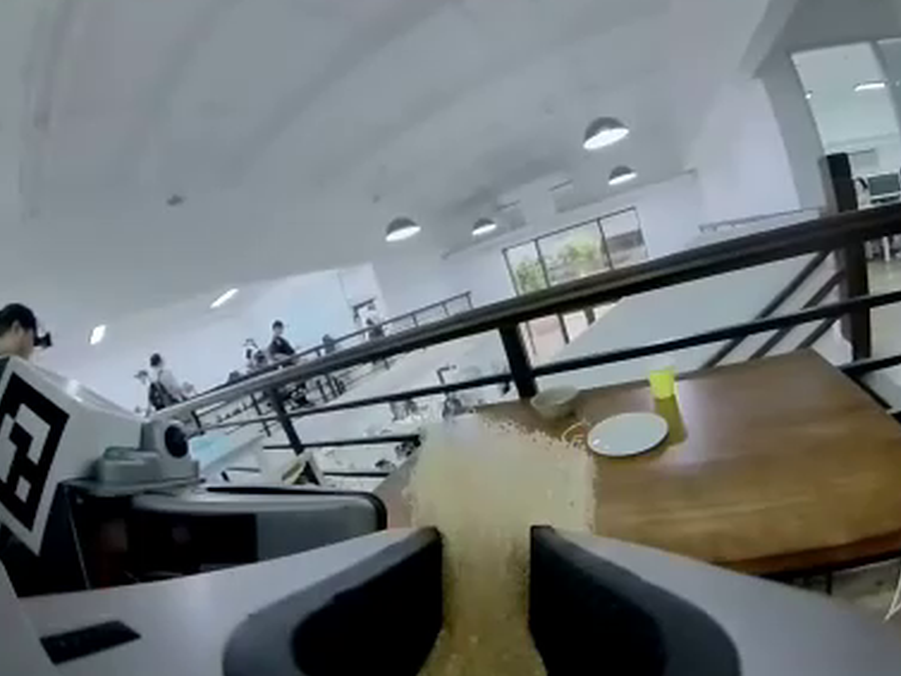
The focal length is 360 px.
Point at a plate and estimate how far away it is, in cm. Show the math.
Pixel: (634, 433)
Edges: (591, 433), (665, 433)
Size in the image = 665 - 591 = 74 px
Physical size ≈ 14.7 cm
Distance = focal length * physical size / size in the image = 360 * 14.7 / 74 = 71.5 cm
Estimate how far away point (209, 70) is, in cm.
223.1
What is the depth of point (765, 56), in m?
2.081
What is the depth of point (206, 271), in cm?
400.4
